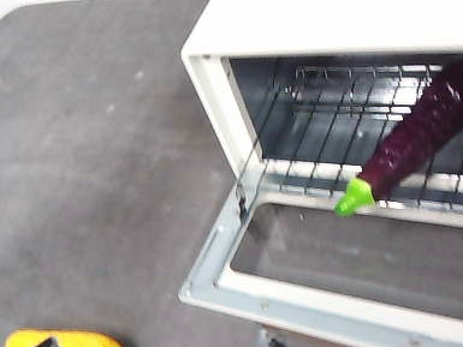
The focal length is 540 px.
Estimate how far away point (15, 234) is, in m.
0.705
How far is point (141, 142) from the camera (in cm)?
71.0
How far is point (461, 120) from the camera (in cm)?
41.5
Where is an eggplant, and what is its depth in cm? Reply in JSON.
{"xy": [459, 90], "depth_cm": 41.0}
